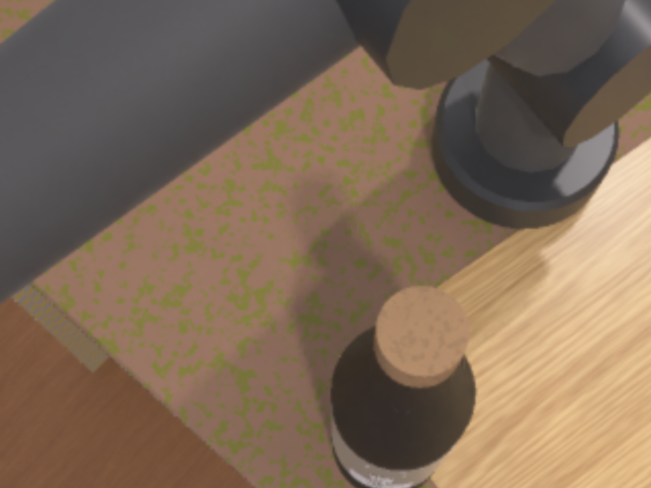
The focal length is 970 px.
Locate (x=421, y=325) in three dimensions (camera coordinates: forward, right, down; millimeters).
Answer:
(310, 31, 26)

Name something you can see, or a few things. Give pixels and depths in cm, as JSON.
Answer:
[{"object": "bottle", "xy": [403, 393], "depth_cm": 33.3}]

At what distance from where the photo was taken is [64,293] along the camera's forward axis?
0.560 metres

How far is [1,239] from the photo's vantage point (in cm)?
29.0

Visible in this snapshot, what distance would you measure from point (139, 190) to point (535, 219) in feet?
1.019

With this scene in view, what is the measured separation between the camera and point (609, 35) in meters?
0.411

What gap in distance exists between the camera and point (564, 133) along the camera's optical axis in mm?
438

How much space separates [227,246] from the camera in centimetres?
56.9

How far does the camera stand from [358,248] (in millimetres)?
567

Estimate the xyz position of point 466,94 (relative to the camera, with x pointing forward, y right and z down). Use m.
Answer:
(0.560, 0.081, -0.085)

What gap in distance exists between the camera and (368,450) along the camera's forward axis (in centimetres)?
38.5

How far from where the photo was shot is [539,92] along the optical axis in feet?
1.438
